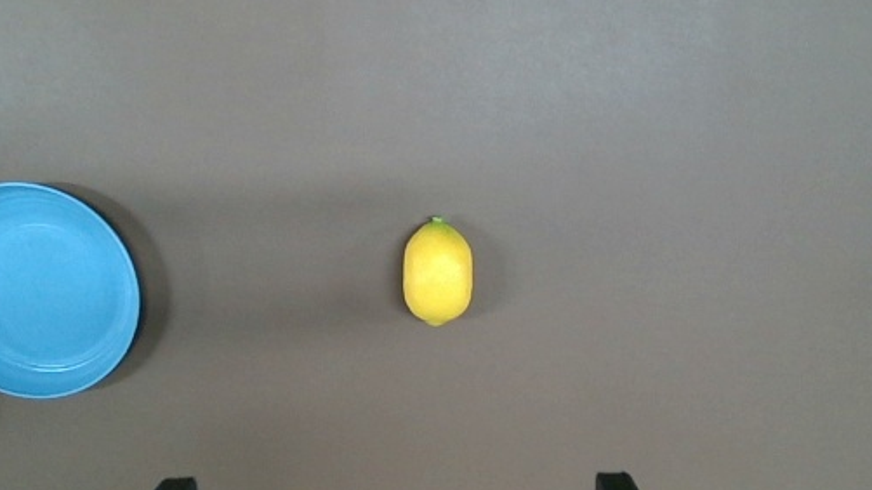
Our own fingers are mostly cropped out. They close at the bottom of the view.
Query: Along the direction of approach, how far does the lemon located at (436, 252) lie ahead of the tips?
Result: 39.7 centimetres.
